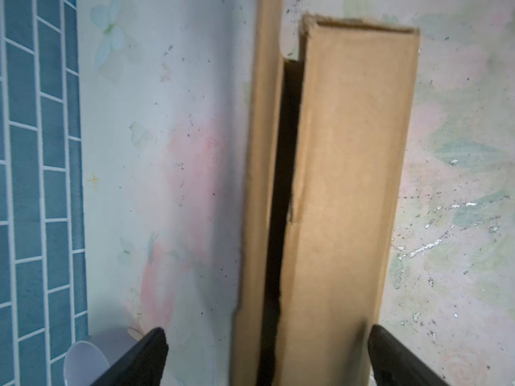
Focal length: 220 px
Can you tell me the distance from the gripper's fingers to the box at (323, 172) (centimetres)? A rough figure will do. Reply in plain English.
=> Straight-line range from the fingertips to the box at (323, 172): 7 centimetres.
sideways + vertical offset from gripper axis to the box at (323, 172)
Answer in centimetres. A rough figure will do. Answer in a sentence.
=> The in-plane displacement from the gripper axis to the box at (323, 172) amounts to 3 centimetres right and 6 centimetres up.
